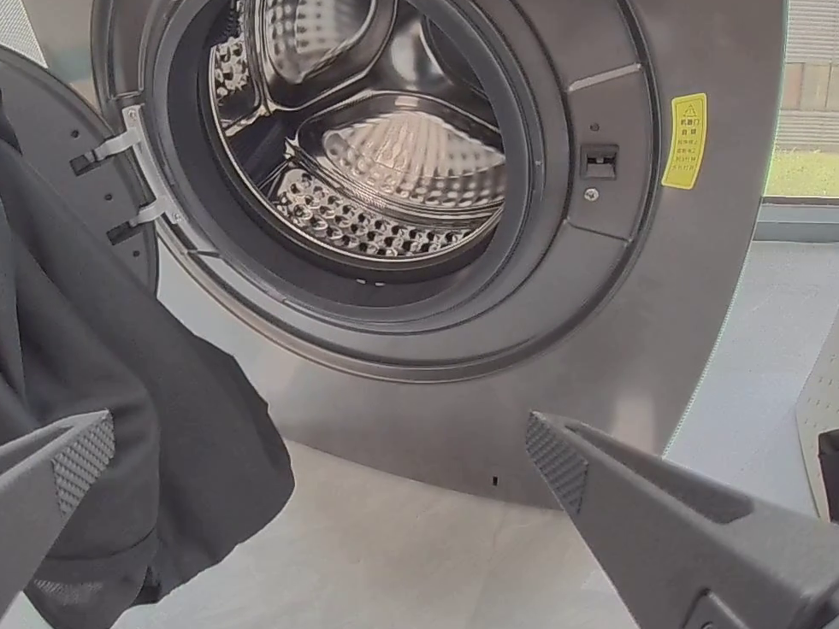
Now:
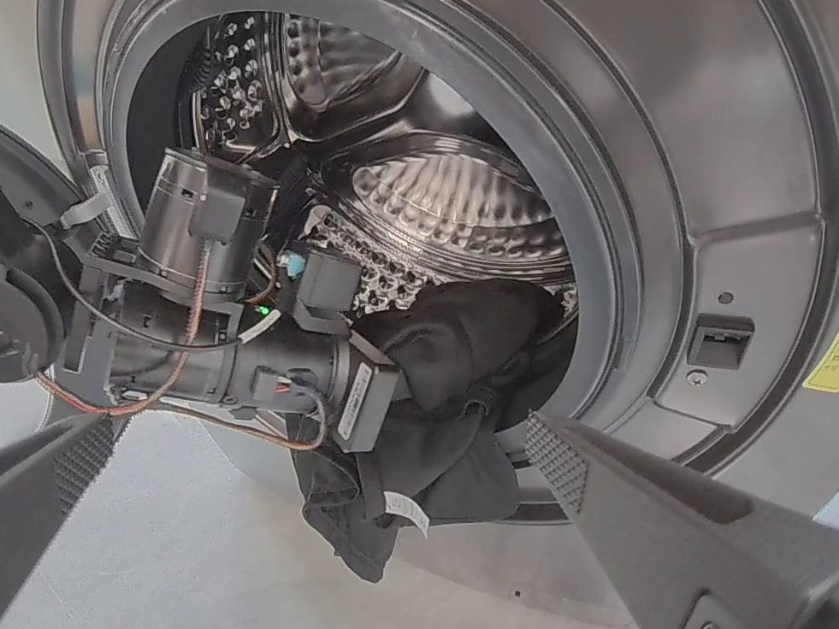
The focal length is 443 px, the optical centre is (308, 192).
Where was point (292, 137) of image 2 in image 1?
[272, 107]
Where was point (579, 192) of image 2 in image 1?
[492, 63]
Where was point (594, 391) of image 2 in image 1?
[524, 215]
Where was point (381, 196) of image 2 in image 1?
[350, 158]
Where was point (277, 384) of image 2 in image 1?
moved
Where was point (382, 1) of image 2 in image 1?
out of view
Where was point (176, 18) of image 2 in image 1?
out of view
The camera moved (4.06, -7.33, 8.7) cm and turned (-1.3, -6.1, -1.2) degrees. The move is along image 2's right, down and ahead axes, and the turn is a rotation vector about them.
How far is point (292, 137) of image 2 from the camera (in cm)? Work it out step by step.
Same point in image 1: (272, 107)
Lens distortion: small
With the camera's turn undone = (272, 107) rotated by (1.3, 6.1, 1.2) degrees = (321, 97)
Parallax in y = 97 - 137 = -40 px
Pixels from centre = 97 - 192 = -95 px
Depth = (focal length * move down - pixels from centre * move ahead) / parallax = (443 * (-7.33) - (-95) * 8.7) / (-40) = (-3247.19 - (-826.5)) / (-40) = -2420.69 / (-40) = 60.5 cm
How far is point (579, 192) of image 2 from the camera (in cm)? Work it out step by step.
Same point in image 1: (492, 63)
Lens distortion: too large to triangulate
Depth ≈ 12.7 cm
